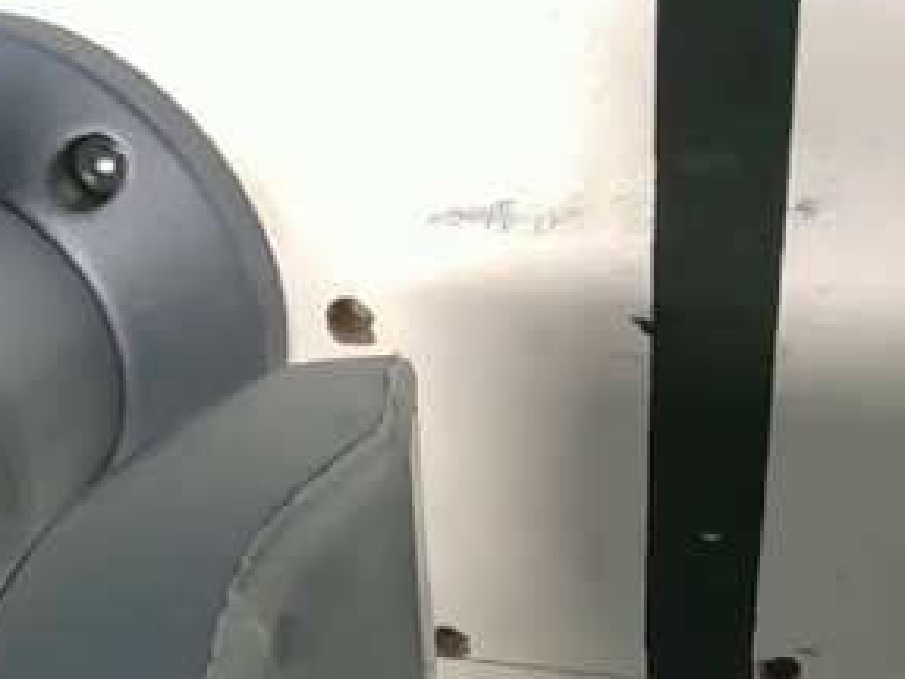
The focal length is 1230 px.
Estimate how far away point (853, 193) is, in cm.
18.3
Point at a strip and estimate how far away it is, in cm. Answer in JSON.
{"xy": [724, 246], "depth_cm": 19.2}
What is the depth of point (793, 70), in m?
0.177
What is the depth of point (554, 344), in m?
0.208
